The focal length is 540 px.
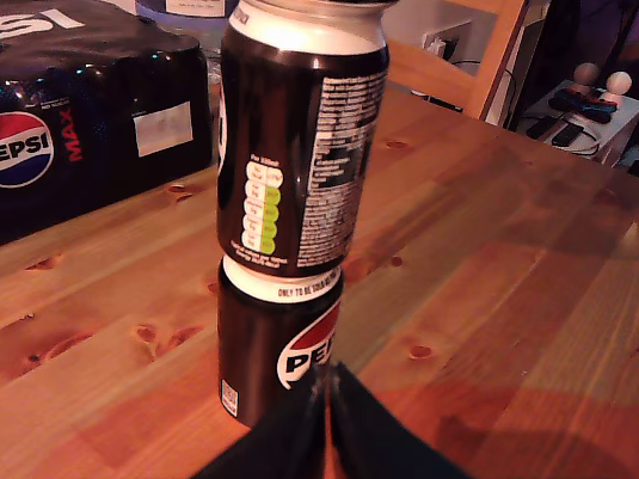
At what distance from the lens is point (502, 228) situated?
1.710ft

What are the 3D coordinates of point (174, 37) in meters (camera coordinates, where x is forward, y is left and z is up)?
(0.508, 0.134, 0.187)

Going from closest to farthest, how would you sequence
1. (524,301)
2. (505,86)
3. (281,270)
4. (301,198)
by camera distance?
1. (301,198)
2. (281,270)
3. (524,301)
4. (505,86)

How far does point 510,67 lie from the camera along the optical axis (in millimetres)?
1166

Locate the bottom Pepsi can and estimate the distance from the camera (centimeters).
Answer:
[277,345], 26.2 centimeters

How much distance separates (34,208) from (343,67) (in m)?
0.336

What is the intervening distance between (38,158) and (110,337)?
0.159m

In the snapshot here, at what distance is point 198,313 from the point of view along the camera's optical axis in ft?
1.257

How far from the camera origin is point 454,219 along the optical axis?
52.6cm

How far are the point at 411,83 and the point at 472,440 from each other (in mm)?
669

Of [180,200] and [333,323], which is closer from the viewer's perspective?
[333,323]

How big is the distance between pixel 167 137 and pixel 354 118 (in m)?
0.340

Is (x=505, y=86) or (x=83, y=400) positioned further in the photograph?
(x=505, y=86)

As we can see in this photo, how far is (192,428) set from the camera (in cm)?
30.6

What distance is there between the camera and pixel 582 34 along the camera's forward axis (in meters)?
2.747

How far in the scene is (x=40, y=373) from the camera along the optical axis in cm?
32.6

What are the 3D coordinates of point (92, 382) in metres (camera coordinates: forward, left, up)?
(0.324, 0.138, -0.087)

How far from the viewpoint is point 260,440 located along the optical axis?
79mm
